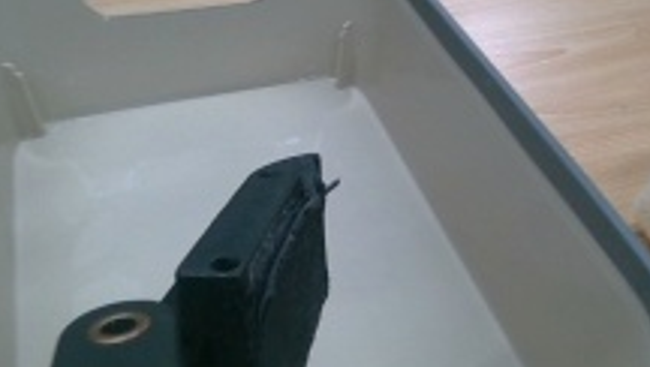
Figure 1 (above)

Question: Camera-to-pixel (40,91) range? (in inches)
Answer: 13.0

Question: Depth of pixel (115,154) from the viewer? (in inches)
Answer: 13.0

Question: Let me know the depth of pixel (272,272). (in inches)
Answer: 3.1

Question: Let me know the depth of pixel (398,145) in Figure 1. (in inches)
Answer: 13.0

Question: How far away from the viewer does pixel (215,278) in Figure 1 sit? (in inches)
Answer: 2.8

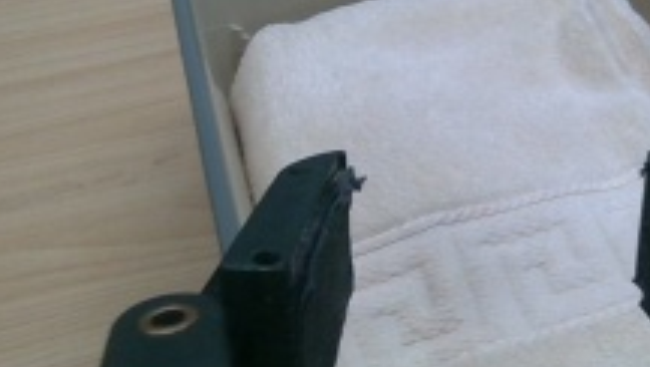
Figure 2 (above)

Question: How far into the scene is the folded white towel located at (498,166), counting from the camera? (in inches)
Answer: 8.3

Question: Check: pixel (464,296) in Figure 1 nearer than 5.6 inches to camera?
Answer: no

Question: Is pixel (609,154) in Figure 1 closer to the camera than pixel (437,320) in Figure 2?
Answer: no

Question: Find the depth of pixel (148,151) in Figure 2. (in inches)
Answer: 12.0

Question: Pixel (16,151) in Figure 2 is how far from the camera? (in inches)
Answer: 12.3

